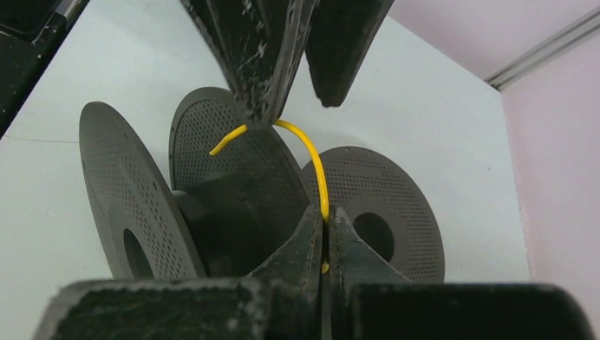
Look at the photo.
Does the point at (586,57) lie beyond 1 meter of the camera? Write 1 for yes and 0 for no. 0
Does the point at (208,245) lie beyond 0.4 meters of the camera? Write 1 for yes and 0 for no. 0
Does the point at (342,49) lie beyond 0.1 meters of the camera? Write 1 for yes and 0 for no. 1
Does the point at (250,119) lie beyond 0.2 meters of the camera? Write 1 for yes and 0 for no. 0
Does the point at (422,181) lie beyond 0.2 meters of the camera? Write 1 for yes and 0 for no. 1
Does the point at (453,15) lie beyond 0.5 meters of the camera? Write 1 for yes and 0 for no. 1
